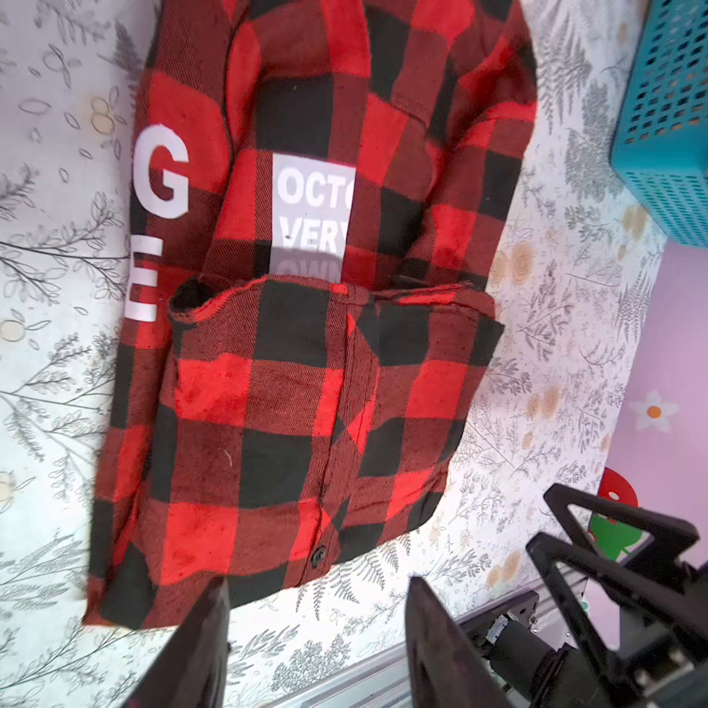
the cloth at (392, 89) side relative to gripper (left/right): Right
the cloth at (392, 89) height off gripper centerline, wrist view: 12.2 centimeters up
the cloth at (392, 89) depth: 24.4 centimeters
